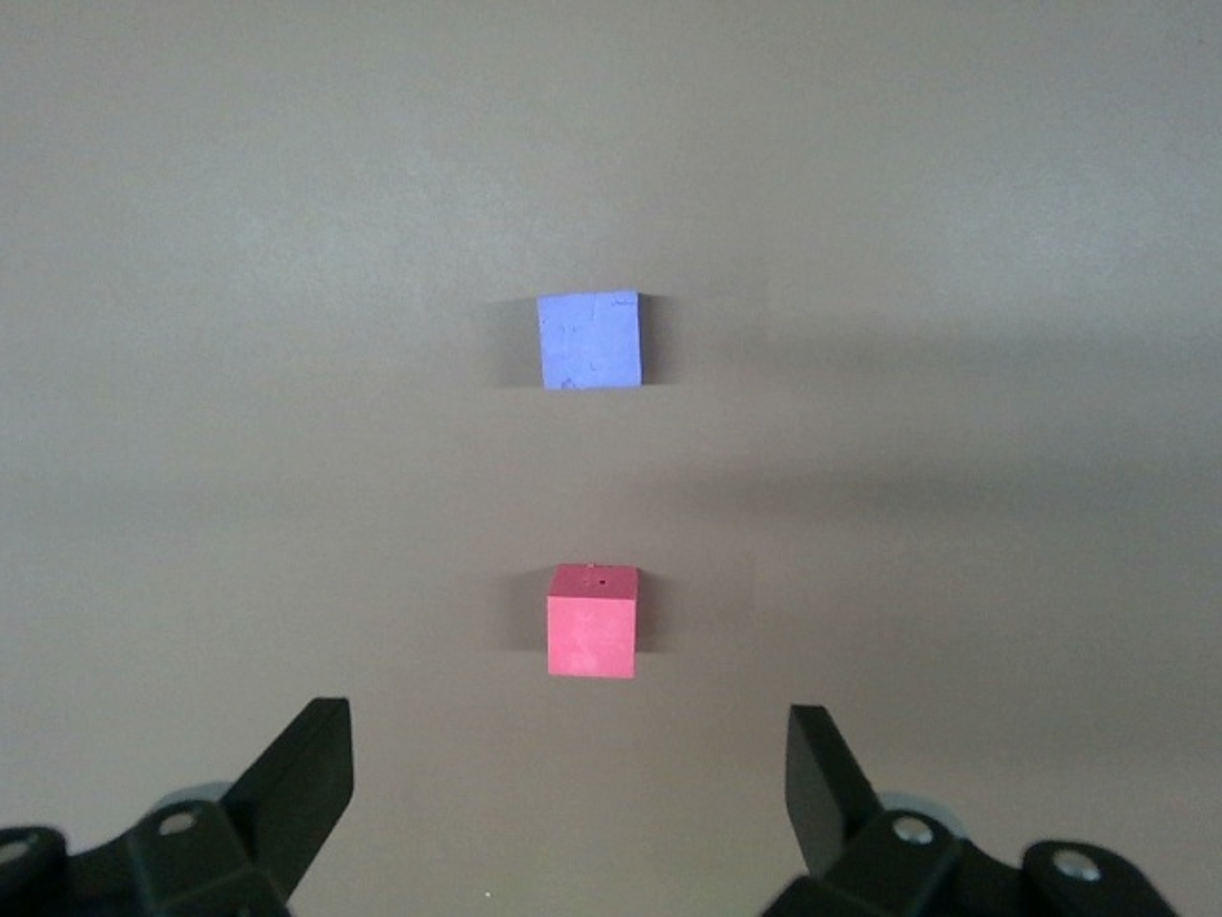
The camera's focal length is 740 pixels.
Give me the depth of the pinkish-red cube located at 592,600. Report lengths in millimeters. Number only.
505

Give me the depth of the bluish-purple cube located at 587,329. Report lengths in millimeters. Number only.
459

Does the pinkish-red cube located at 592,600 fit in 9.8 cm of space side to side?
Yes

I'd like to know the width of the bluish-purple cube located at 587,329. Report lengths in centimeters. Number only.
6.1

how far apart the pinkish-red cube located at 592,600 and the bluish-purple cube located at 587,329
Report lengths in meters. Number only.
0.182

